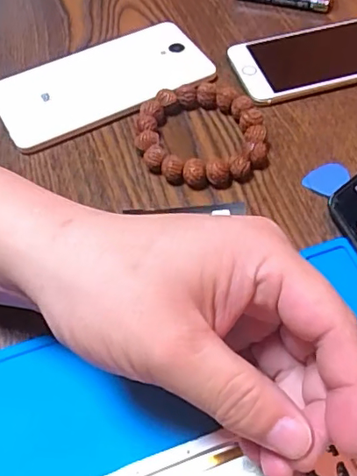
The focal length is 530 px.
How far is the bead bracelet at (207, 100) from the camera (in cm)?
34.6
